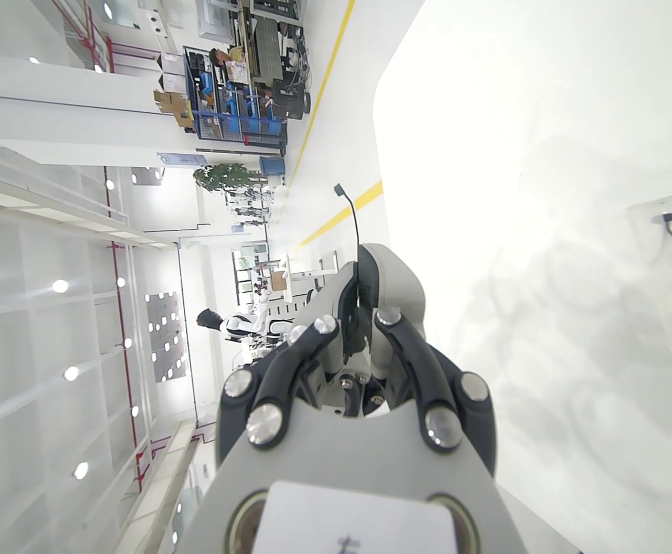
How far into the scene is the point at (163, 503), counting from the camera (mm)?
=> About 4375 millimeters from the camera.
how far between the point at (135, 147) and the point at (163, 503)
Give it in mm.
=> It's about 6520 millimeters.
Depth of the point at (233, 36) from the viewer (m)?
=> Depth: 3.061 meters.
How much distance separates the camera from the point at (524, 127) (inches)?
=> Roughly 8.1 inches.
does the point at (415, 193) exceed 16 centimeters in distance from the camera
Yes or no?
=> yes
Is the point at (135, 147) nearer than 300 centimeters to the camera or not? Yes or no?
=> no
